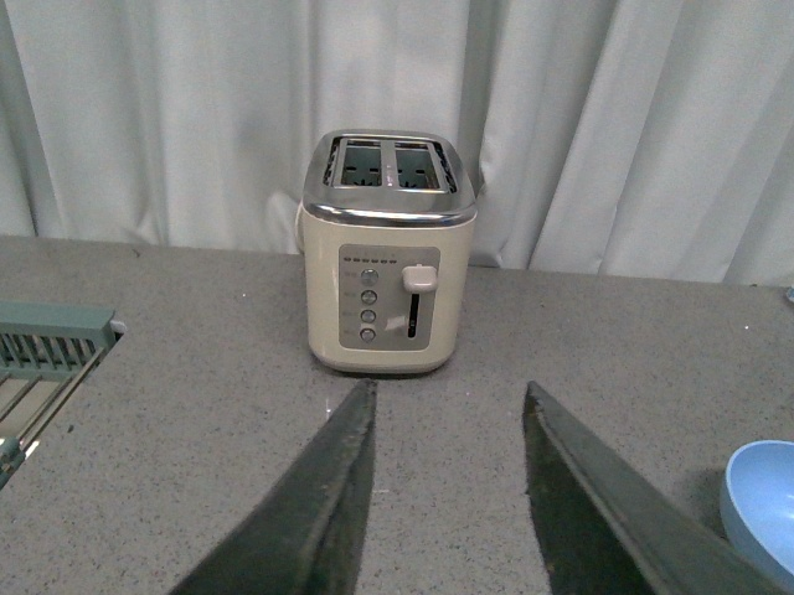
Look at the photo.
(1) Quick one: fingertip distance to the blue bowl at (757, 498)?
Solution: Measured at the fingertips, my distance to the blue bowl at (757, 498) is 0.425 m.
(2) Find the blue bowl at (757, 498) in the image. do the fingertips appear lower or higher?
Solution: In the image, the fingertips appear higher than the blue bowl at (757, 498).
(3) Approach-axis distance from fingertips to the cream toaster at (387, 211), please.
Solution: The gripper's remaining advance to be level with the cream toaster at (387, 211) is 0.302 m.
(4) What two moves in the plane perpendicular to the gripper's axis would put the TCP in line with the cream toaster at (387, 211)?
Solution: In the end effector's frame, pointing the fingers straight at the cream toaster at (387, 211) calls for a shift of 0.017 m left and 0.067 m down.
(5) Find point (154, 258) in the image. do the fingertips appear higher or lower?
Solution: In the image, the fingertips appear lower than point (154, 258).
